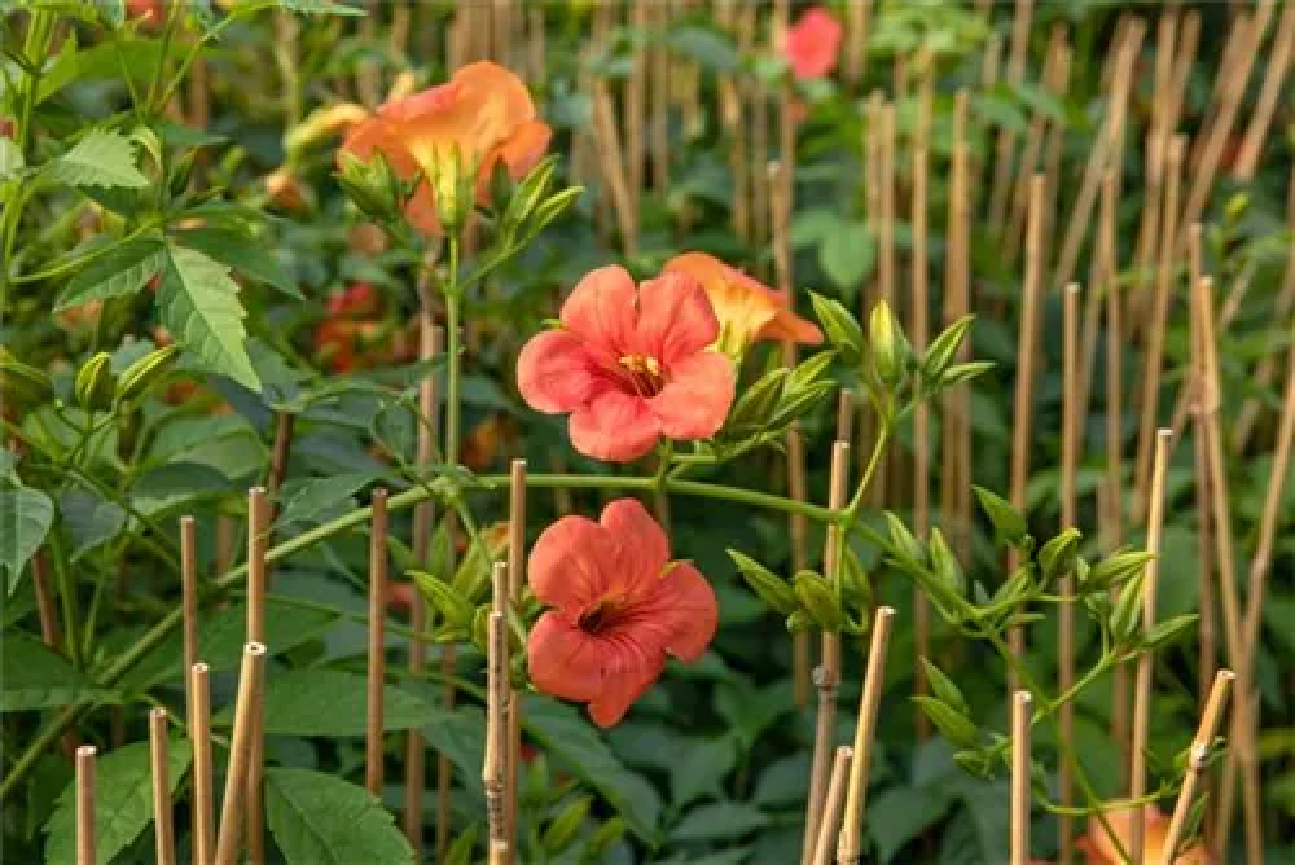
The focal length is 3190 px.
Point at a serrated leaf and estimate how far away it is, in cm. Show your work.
Position in the image: (330, 705)
Edges: (224, 710), (431, 708)
Apparent span = sqrt((431 - 224)^2 + (710 - 708)^2) = 207 px
Real span ≈ 6.7 cm
Depth = focal length * real span / apparent span = 3190 * 6.7 / 207 = 103.3 cm
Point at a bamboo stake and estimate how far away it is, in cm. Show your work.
Position in the image: (920, 348)
Edges: (920, 736), (925, 58)
Apparent span = sqrt((925 - 920)^2 + (736 - 58)^2) = 678 px
Real span ≈ 30.4 cm
Depth = focal length * real span / apparent span = 3190 * 30.4 / 678 = 143.0 cm
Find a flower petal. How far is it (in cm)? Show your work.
Position in the image: (573, 565)
Edges: (558, 609), (589, 521)
Apparent span = sqrt((589 - 558)^2 + (609 - 521)^2) = 93 px
Real span ≈ 2.8 cm
Depth = focal length * real span / apparent span = 3190 * 2.8 / 93 = 96.0 cm
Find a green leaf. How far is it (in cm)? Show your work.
Position in the image: (229, 640)
Edges: (120, 685), (337, 615)
Apparent span = sqrt((337 - 120)^2 + (685 - 615)^2) = 228 px
Real span ≈ 7.6 cm
Depth = focal length * real span / apparent span = 3190 * 7.6 / 228 = 106.3 cm
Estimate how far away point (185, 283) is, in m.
1.00
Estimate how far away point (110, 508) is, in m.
1.04
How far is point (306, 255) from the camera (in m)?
1.43
